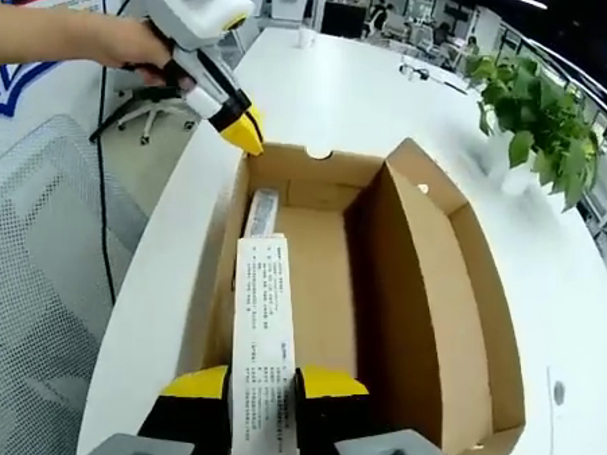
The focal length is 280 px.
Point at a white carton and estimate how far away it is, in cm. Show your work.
Pixel: (265, 330)
Edges: (233, 352), (294, 352)
Span in pixels = 294 − 233 = 61 px
Physical span ≈ 2.6 cm
Depth = focal length × physical span ÷ span in pixels = 280 × 2.6 ÷ 61 = 11.9 cm
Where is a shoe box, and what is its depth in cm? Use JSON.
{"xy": [424, 276], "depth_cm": 19.5}
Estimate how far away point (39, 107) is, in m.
1.028
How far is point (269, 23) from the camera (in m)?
1.569
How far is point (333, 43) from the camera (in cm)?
104.2
